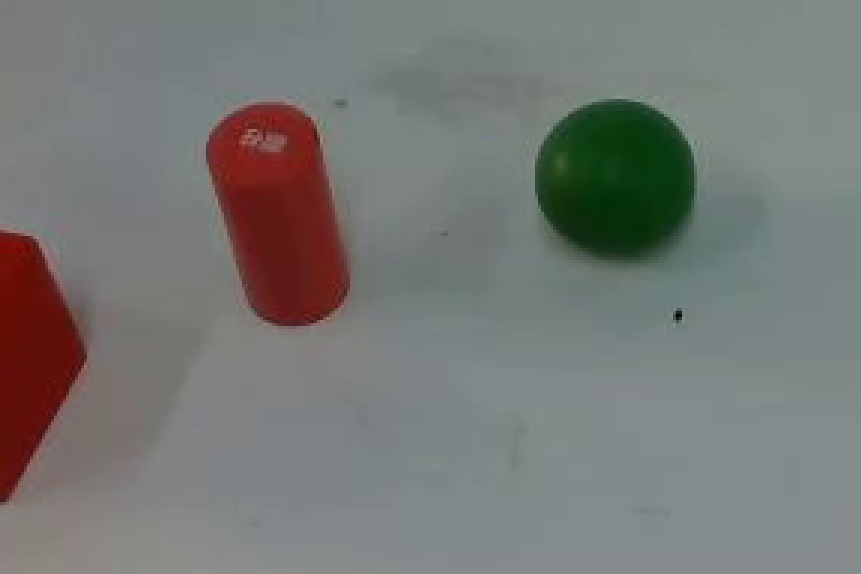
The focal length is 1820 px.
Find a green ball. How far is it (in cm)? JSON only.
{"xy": [617, 159], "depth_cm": 48.1}
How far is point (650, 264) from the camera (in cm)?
50.3
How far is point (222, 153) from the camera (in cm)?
45.0
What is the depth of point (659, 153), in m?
0.48
